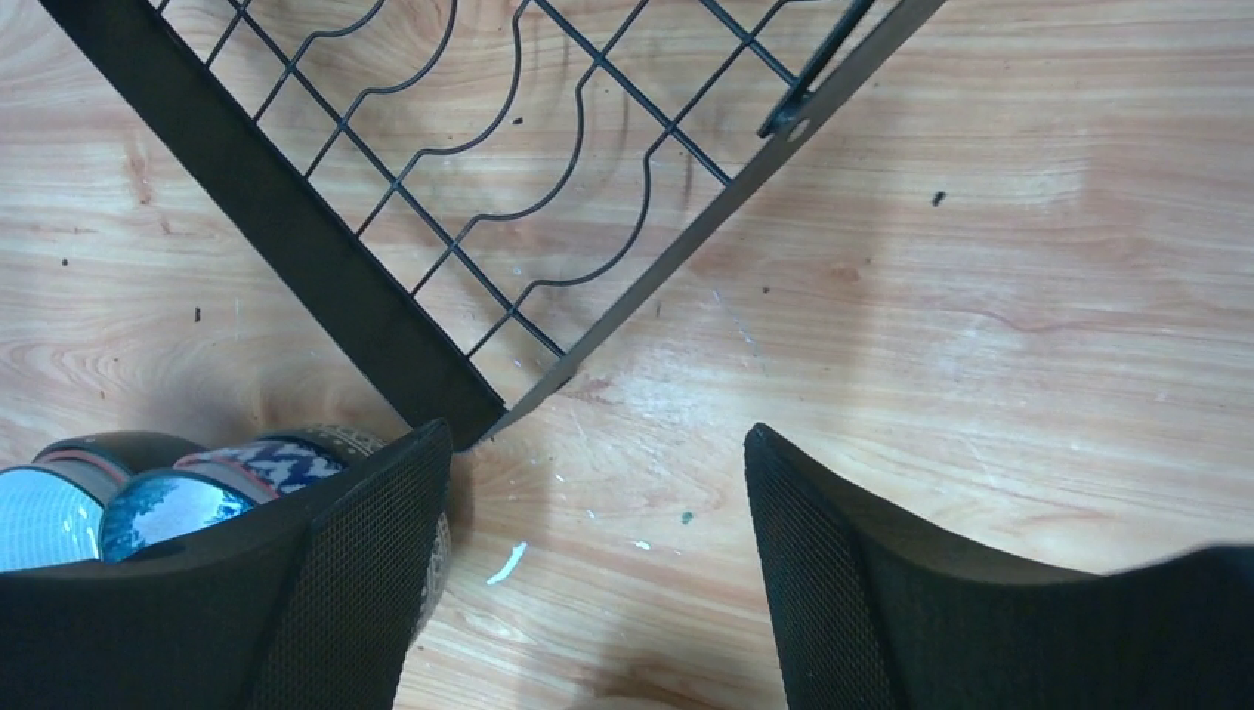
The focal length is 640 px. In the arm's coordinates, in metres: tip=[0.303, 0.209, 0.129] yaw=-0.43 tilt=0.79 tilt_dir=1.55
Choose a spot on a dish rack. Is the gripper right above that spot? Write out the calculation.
Dish rack: at (284, 99)
Spot straight below the gripper: (710, 361)
Offset right in the image ≈ -0.207 m
Offset up in the image ≈ 0.113 m
Image right, in the arm's axes = (cos(yaw), sin(yaw)) = (cos(-0.43), sin(-0.43)) = (0.909, -0.417)
Image up, in the arm's axes = (-sin(yaw), cos(yaw)) = (0.417, 0.909)
Move = offset right · image right + offset up · image up = -0.207 · (0.909, -0.417) + 0.113 · (0.417, 0.909) = (-0.141, 0.189) m
New position = tip + move = (0.303, 0.209) + (-0.141, 0.189) = (0.162, 0.398) m
Length of the move = √((-0.141)² + 0.189²) = 0.236 m
Lined up (within 0.02 m)? 0.236 ≥ 0.02, so no
